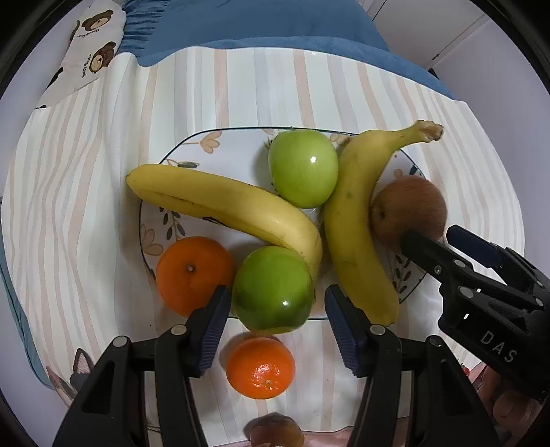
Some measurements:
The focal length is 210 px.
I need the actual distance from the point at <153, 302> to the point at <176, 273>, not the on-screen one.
2.2 inches.
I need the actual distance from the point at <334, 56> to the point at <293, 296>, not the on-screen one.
9.8 inches.
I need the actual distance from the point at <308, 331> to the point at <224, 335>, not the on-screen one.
3.0 inches.
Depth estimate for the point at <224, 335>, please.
6.7 inches.
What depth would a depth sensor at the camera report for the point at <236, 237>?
6.7 inches.
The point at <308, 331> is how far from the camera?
6.7 inches.
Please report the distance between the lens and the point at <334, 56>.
6.7 inches.
